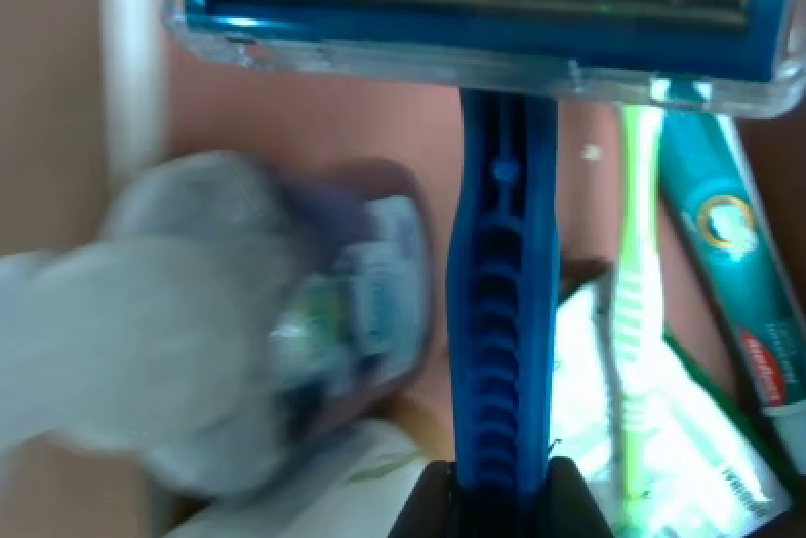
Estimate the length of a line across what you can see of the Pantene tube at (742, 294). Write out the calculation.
Actual size ≈ 2.0 cm
Opposite edges: (718, 304), (785, 279)
Apparent size = √((785 − 718)² + (304 − 279)²) = 72 px
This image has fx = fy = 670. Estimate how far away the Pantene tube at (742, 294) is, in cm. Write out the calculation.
Distance = focal length × actual size / apparent size = 670 × 2.0 / 72 = 18.6 cm
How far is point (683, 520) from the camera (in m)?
0.193
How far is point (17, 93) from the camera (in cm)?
29.3
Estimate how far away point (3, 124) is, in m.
0.298
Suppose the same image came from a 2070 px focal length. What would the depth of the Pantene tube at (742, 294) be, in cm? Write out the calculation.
Distance = focal length × actual size / apparent size = 2070 × 2.0 / 72 = 57.5 cm
